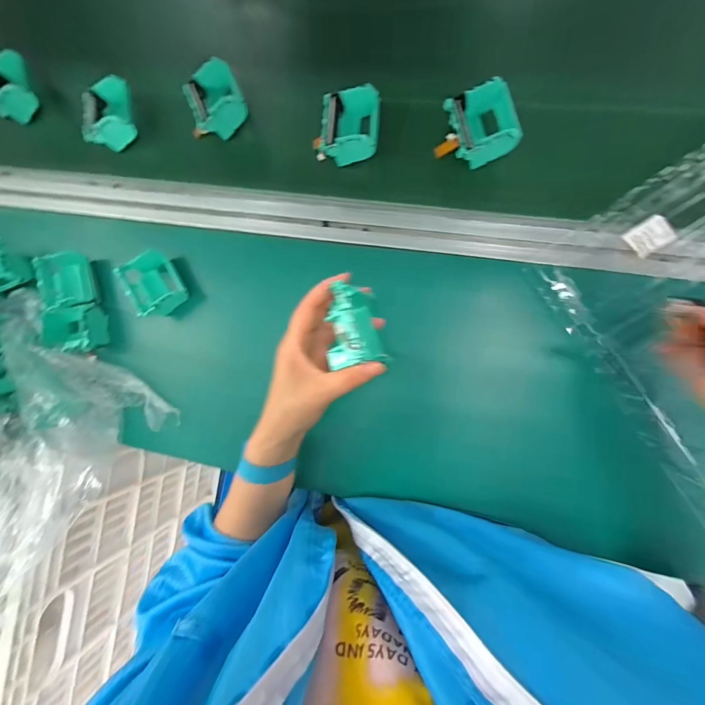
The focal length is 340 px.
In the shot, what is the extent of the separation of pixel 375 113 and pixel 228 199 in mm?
207

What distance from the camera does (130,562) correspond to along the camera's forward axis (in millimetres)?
547

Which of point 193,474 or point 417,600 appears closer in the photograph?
point 417,600

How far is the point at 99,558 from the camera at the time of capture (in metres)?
0.483

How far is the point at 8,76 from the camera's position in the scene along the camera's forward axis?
1.569 feet

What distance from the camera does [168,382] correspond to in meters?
0.468

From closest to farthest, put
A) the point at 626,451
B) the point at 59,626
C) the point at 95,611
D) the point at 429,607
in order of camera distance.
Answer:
the point at 429,607 < the point at 626,451 < the point at 59,626 < the point at 95,611

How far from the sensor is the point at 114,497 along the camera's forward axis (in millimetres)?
496

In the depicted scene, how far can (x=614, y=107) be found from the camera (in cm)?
51.4

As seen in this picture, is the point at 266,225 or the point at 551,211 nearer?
the point at 266,225

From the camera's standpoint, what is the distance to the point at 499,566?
24.4 cm

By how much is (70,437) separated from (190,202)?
32.7cm

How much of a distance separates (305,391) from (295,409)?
0.060 ft

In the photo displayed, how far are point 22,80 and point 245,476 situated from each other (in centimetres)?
63.7

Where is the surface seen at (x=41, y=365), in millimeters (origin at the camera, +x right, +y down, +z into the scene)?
(-391, 16, 423)

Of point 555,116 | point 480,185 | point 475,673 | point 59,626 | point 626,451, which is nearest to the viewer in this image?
point 475,673

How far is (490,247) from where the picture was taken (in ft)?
1.331

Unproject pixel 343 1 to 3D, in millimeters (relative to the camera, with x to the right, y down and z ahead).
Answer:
(-15, -591, 568)

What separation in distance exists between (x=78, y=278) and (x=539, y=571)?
2.078 feet

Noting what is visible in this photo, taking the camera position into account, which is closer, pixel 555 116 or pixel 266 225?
pixel 266 225

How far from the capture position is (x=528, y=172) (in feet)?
2.031

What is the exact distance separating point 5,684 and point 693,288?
2.775 feet

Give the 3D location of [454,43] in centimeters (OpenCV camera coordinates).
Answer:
(18.0, -54.6, 59.7)
